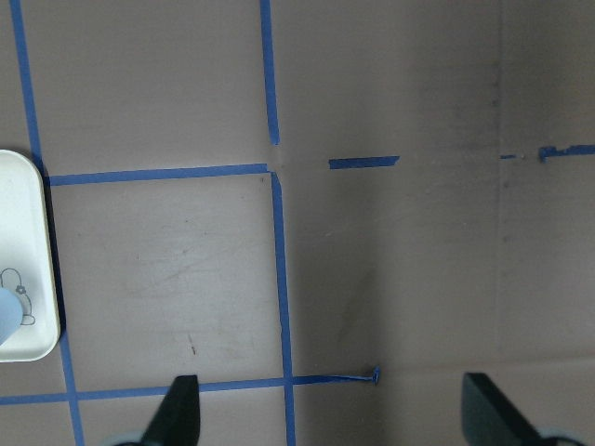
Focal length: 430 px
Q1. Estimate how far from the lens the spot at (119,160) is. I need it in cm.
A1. 44.0 cm

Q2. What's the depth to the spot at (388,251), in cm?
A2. 46.7 cm

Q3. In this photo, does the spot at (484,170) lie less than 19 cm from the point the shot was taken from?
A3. no

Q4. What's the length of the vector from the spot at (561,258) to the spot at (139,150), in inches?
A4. 18.5 in

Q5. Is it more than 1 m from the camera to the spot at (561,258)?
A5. no

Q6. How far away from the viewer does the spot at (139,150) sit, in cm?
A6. 43.9 cm

